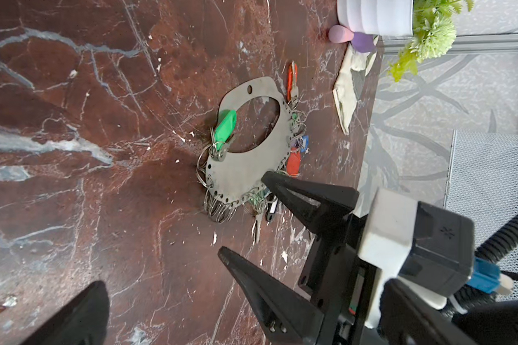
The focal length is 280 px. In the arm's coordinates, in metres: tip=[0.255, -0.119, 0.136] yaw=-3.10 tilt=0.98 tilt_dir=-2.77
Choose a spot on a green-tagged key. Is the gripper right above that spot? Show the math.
Green-tagged key: pixel (225, 128)
Going straight down, the gripper lands at: (67, 202)
Error right in the image ≈ 0.134 m
Error up in the image ≈ 0.025 m
Image right, in the arm's axes = (cos(yaw), sin(yaw)) = (cos(-3.10), sin(-3.10)) = (-0.999, -0.042)
Image up, in the arm's axes = (-sin(yaw), cos(yaw)) = (0.042, -0.999)
Move = error right × image right + error up × image up = 0.134 × (-0.999, -0.042) + 0.025 × (0.042, -0.999) = (-0.133, -0.031) m
New position = tip + move = (0.255, -0.119) + (-0.133, -0.031) = (0.122, -0.150) m
Distance to move = √((-0.133)² + (-0.031)²) = 0.137 m
Lined up (within 0.02 m)? 0.137 ≥ 0.02, so no
